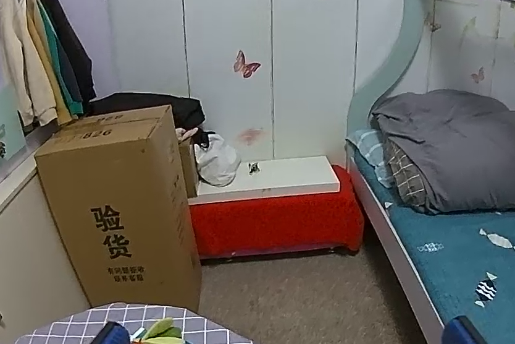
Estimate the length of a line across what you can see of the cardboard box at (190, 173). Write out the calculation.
Physical span ≈ 24.5 cm
Endpoints: (185, 141), (194, 196)
Apparent span = √((194 - 185)² + (196 - 141)²) = 56 px
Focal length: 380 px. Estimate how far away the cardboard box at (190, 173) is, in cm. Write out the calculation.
Distance from the camera = focal length · physical span / apparent span = 380 · 24.5 / 56 = 166.2 cm
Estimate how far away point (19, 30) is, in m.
0.973
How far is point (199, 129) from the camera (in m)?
1.651
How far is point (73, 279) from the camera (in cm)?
130.9
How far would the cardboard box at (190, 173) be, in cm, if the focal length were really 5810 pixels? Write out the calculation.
Distance from the camera = focal length · physical span / apparent span = 5810 · 24.5 / 56 = 2541.9 cm
